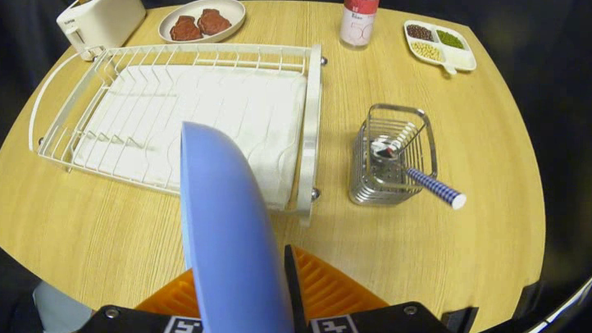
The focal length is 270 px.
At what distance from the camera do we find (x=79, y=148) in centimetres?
33.2

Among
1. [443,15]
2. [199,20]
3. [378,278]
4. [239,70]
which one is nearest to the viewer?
[378,278]

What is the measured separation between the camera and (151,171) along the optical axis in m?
0.325

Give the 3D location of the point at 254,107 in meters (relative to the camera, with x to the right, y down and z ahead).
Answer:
(-0.058, -0.096, 0.367)

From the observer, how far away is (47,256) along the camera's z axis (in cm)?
25.6

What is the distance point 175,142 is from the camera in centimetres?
34.5

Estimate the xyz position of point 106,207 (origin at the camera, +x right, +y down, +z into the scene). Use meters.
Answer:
(-0.256, 0.074, 0.299)

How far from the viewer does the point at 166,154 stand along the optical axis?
337 millimetres

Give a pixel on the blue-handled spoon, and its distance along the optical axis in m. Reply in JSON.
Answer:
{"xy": [424, 177], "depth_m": 0.221}

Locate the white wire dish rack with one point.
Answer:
[186, 113]

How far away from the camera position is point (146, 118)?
14.15 inches

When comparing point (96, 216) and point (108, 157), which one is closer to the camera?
point (96, 216)

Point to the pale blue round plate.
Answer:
(229, 261)

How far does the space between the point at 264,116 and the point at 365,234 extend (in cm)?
22.0

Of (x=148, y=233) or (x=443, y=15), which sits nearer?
(x=148, y=233)

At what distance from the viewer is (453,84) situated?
414mm

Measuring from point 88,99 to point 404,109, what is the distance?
517mm

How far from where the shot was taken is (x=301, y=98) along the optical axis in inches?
14.75

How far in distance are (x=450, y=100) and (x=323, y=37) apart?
0.274 meters

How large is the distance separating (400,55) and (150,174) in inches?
19.11
